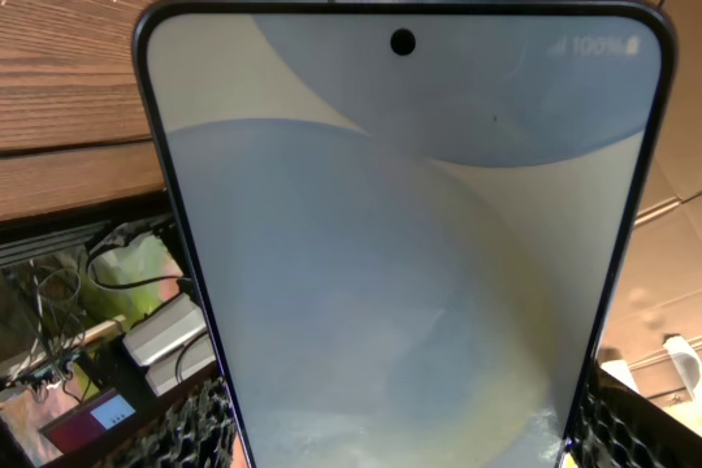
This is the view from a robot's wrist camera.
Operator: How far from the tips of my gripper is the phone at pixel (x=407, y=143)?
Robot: Approximately 57 millimetres.
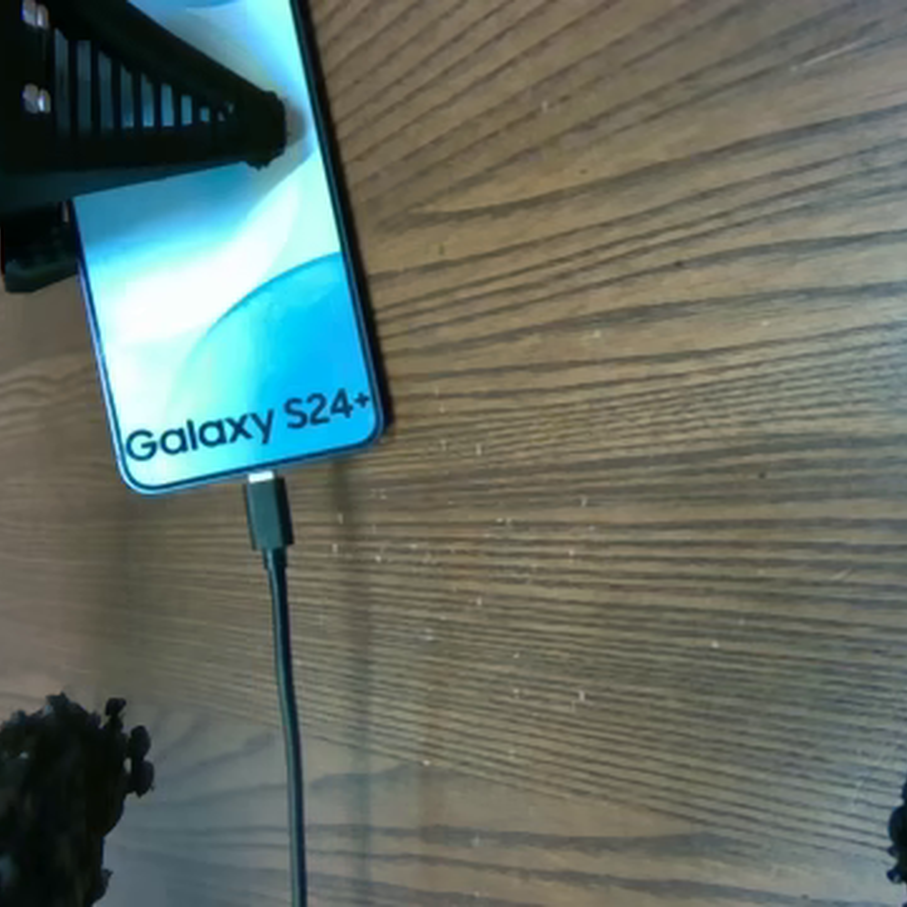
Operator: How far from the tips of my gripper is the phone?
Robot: Approximately 190 millimetres.
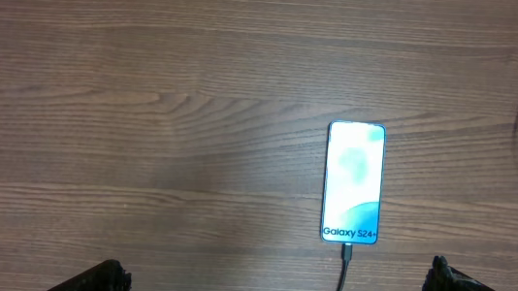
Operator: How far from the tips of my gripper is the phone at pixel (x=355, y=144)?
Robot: Approximately 339 millimetres.
